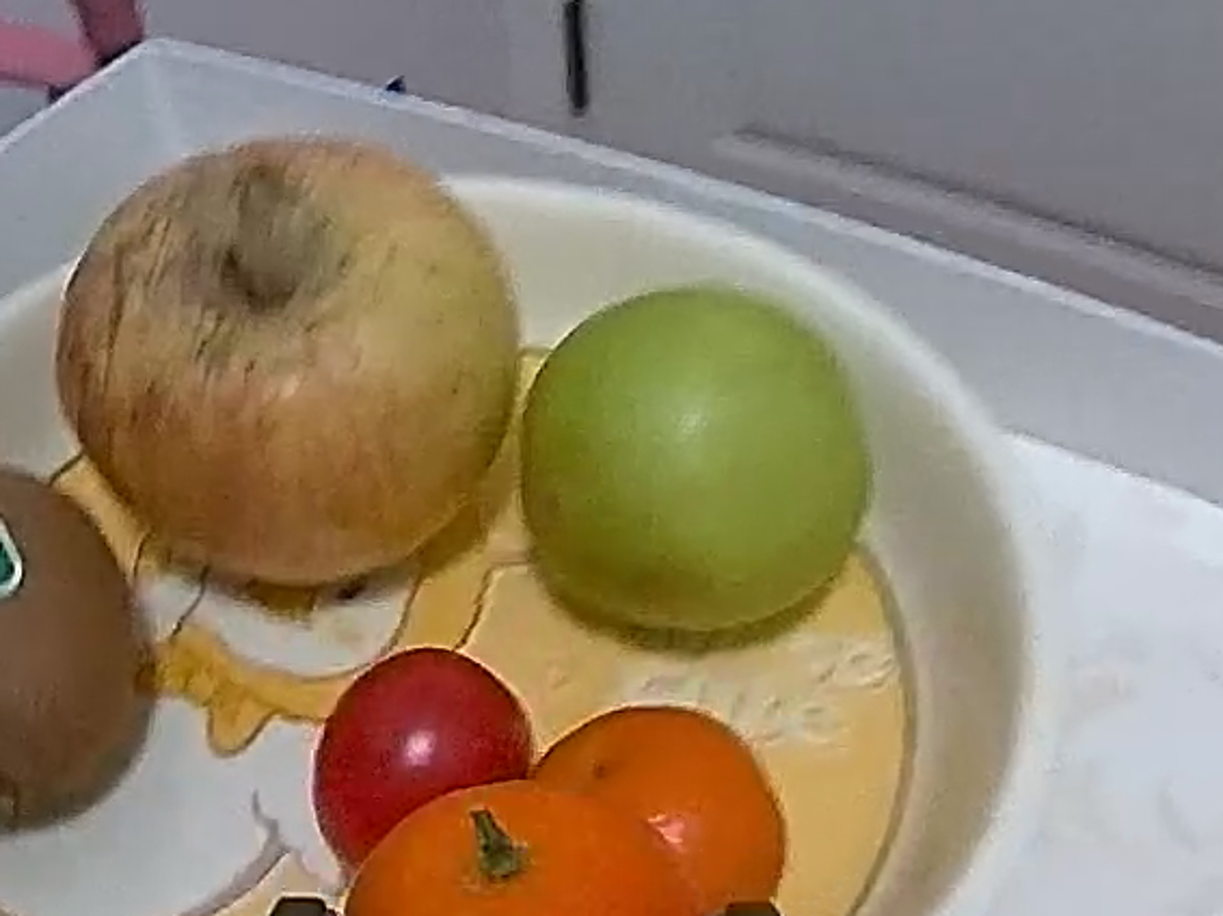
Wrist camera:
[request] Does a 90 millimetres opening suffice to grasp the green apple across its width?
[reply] Yes.
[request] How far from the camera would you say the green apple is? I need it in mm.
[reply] About 228 millimetres.
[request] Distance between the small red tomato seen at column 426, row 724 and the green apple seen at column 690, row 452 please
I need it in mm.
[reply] About 55 millimetres.
